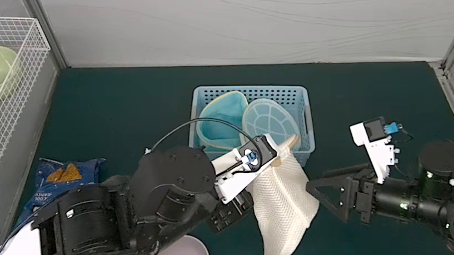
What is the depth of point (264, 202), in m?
0.605
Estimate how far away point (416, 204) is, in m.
0.554
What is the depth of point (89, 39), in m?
1.184
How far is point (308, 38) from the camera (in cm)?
121.0
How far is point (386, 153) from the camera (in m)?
0.591
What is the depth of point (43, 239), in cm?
40.0
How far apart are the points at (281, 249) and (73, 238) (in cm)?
34.1
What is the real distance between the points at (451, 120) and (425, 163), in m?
0.703
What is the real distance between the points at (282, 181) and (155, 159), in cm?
26.9
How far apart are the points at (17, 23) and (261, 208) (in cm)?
57.6
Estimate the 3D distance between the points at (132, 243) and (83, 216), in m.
0.055
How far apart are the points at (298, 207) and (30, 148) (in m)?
0.765
